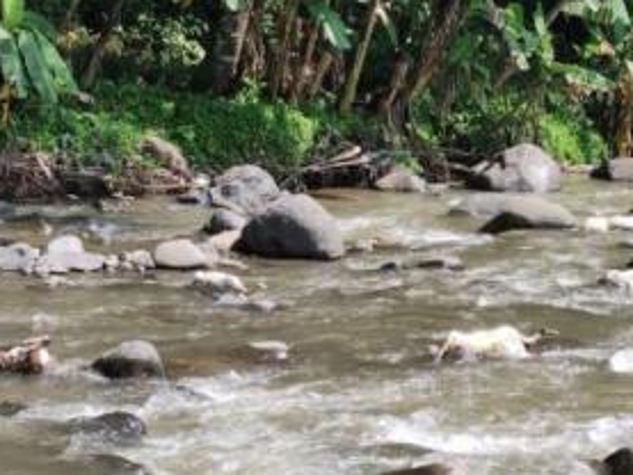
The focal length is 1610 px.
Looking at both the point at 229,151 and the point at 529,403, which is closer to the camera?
the point at 529,403

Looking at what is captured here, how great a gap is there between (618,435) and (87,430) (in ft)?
7.04

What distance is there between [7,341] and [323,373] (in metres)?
1.70

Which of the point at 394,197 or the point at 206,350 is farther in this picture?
the point at 394,197

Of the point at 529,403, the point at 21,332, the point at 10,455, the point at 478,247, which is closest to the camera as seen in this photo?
the point at 10,455

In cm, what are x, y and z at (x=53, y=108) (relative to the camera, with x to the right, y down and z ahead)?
(-235, -115, 1430)

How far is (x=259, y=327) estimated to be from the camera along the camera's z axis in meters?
8.79

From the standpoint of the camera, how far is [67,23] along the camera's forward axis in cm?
1463

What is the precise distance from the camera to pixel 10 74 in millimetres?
12786

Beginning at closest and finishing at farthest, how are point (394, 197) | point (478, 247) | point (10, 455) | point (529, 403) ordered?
point (10, 455), point (529, 403), point (478, 247), point (394, 197)

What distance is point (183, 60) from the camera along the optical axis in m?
17.2

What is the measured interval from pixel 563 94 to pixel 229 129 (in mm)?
5086

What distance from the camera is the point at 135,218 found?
13054mm

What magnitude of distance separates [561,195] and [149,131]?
13.2 feet

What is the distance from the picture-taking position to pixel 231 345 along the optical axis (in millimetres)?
8125

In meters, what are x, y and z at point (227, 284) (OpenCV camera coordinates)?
(-0.55, 0.29, 9.92)

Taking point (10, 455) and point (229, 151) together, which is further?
point (229, 151)

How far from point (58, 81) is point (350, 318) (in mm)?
5178

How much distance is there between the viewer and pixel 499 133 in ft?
58.8

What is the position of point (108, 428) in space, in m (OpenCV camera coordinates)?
(-0.82, 0.76, 6.38)

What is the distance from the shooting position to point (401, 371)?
7737 millimetres

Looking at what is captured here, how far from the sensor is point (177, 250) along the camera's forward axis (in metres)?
10.8

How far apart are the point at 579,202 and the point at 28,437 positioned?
973 cm
